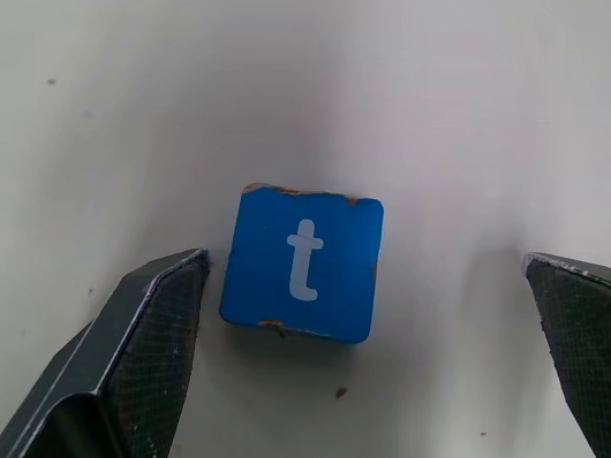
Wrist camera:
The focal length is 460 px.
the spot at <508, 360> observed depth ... 10 cm.
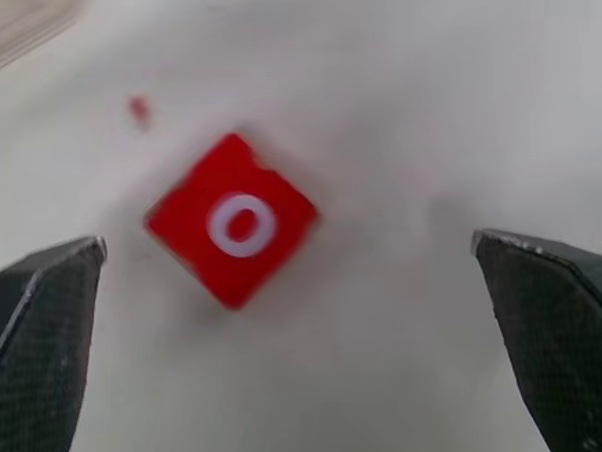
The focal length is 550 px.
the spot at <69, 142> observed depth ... 13 cm.
